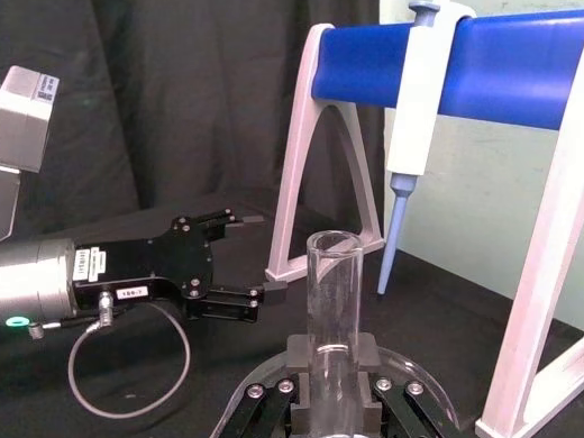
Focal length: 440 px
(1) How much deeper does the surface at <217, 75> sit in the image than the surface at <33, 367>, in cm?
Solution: 35 centimetres
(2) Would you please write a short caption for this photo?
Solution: A robot workspace with a second robotic gripper on the left and a pipette hanging from a blue and white stand.
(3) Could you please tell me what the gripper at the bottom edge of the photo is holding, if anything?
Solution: The gripper is holding a clear, cylindrical tube upright between its jaws.
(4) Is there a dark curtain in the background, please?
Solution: Yes, there is.
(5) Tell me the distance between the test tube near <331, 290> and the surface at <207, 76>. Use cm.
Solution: 68 centimetres
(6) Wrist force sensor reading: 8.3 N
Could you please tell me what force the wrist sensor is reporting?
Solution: The wrist force sensor is reporting 8.3 N.
